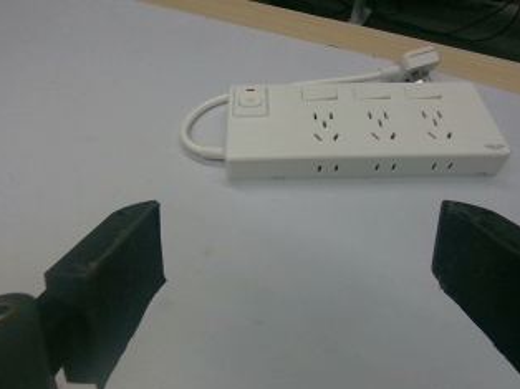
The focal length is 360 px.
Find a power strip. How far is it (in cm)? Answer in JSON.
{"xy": [368, 129], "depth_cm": 27.6}
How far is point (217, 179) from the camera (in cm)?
28.0
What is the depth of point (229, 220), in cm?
25.8
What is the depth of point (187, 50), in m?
0.386
